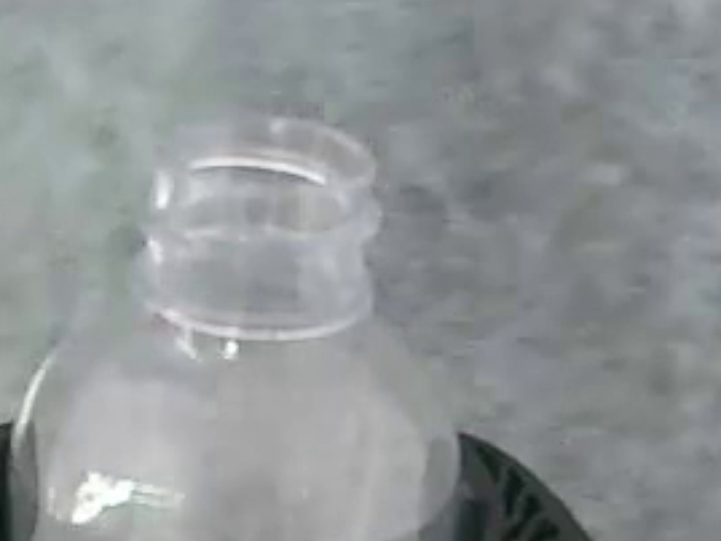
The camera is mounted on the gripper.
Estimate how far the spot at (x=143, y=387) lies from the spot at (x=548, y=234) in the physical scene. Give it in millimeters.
111
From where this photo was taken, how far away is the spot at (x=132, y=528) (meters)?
0.120
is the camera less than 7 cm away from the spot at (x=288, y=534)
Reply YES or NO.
NO.
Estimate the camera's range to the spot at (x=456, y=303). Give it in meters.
0.215
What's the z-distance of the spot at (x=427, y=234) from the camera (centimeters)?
21.5
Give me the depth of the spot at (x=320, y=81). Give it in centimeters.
21.5
